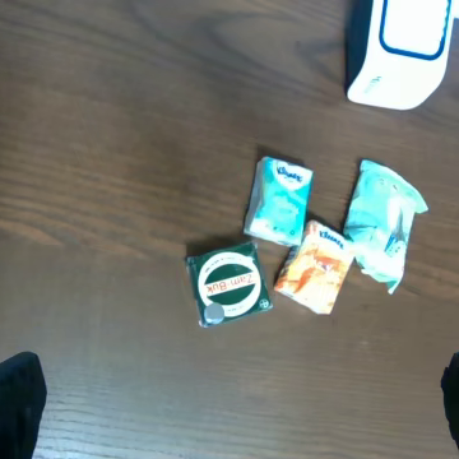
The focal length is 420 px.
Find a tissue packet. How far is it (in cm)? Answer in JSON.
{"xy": [385, 203], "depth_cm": 40.0}
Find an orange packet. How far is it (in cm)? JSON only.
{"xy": [318, 263], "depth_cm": 37.6}
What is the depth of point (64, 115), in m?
0.383
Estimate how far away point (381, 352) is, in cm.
40.7
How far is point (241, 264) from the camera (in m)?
0.368
